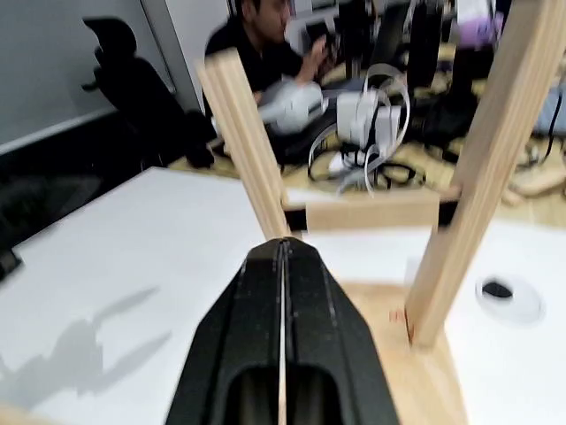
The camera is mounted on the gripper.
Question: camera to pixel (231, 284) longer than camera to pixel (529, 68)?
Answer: no

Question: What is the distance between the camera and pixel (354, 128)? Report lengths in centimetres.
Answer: 53.4 cm.

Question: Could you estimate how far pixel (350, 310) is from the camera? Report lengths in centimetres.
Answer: Approximately 6.4 cm.

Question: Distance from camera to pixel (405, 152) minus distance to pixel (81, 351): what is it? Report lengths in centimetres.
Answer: It's 24.9 cm farther away.

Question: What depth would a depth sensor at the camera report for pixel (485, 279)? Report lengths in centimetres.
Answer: Approximately 28.6 cm.

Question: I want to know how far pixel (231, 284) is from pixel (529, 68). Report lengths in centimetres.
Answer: About 13.8 cm.

